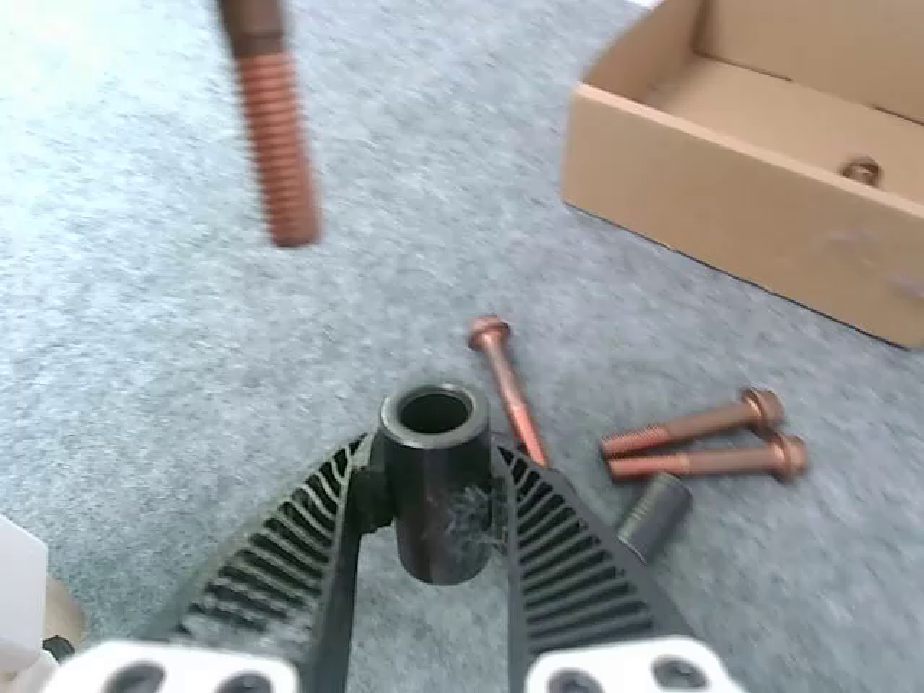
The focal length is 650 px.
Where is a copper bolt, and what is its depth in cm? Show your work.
Position in the image: (758, 410)
Endpoints: (614, 434), (782, 405)
Size in the image = sqrt((782 - 614)^2 + (434 - 405)^2) = 170 px
True size ≈ 6.7 cm
Depth = focal length * true size / size in the image = 650 * 6.7 / 170 = 25.6 cm
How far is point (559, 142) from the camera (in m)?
0.388
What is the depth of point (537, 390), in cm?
28.5
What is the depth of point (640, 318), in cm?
30.8
